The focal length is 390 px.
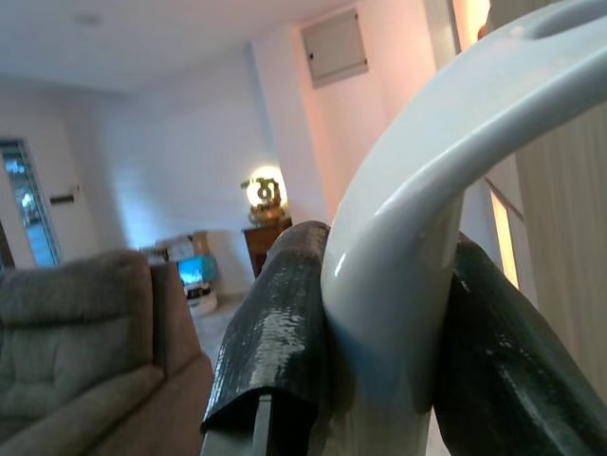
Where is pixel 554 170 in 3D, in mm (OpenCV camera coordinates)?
(527, -108, 803)

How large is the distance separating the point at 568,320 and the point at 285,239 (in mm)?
1009

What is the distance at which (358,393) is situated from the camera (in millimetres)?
64

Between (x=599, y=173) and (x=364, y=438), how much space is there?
92.9 cm

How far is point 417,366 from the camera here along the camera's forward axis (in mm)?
62

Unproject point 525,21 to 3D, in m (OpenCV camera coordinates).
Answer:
(0.037, -0.034, 0.064)

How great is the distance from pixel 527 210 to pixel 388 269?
91.9 centimetres

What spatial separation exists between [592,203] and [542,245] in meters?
0.12

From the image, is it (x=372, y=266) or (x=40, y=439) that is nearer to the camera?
(x=372, y=266)

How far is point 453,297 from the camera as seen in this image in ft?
0.21

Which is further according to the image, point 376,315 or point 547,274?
point 547,274

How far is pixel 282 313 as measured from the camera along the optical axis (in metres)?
0.06

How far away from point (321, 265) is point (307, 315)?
1.1cm

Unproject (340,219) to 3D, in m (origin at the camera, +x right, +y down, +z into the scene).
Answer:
(0.006, 0.000, 0.060)

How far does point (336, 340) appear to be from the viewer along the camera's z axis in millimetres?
60

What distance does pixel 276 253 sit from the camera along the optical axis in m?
0.07

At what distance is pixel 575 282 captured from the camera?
835mm

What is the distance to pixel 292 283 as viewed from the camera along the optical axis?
0.204ft

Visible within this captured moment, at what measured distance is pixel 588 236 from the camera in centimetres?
80.6
